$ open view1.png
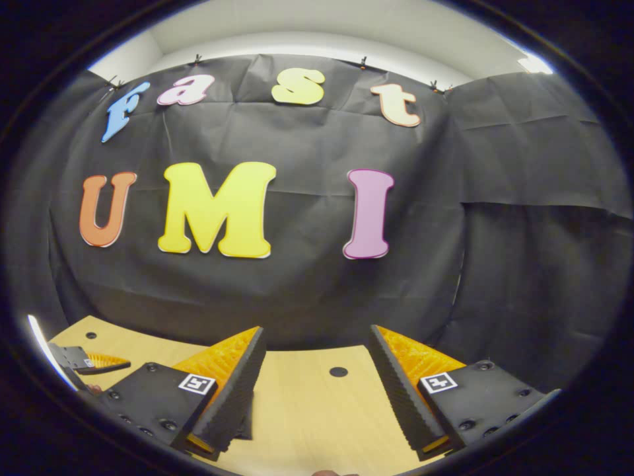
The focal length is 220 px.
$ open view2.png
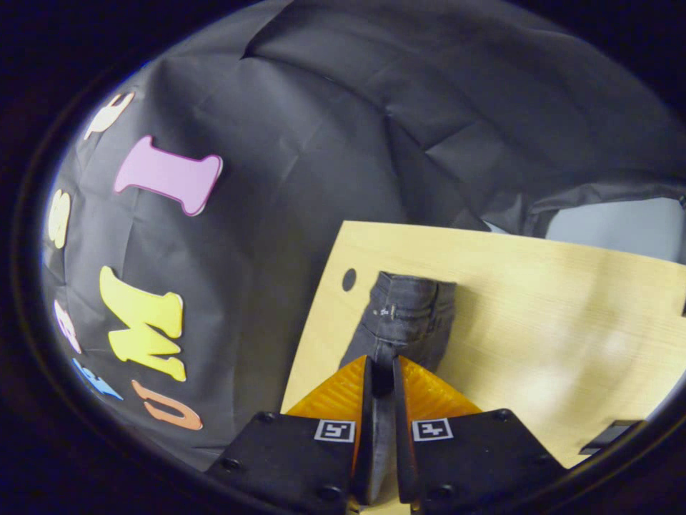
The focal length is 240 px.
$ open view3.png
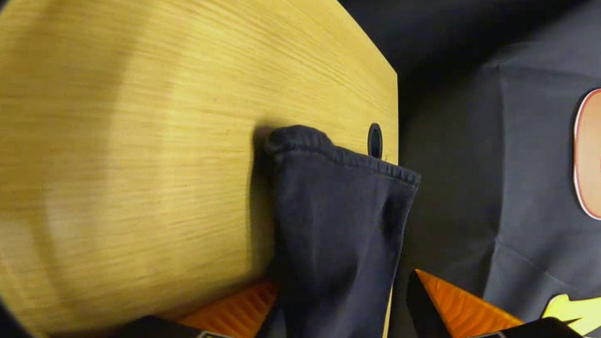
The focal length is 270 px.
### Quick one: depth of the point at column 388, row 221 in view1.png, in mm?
666 mm

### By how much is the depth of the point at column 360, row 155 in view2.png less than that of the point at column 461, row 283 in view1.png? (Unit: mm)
126 mm

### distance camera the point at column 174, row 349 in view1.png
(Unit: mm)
481 mm

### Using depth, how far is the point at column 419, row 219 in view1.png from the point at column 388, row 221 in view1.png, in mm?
146 mm

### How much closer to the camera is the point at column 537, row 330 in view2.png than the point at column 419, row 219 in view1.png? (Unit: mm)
554 mm

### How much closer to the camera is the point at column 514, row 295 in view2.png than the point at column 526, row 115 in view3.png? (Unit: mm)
108 mm

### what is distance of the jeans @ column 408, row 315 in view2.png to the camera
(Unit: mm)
143 mm

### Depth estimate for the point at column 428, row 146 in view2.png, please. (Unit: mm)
690 mm

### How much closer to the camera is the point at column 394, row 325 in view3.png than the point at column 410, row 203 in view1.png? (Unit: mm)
239 mm

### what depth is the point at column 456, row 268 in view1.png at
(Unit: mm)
737 mm

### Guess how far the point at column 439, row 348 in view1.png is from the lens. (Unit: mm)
741 mm

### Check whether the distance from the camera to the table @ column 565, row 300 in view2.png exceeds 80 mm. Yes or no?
Yes

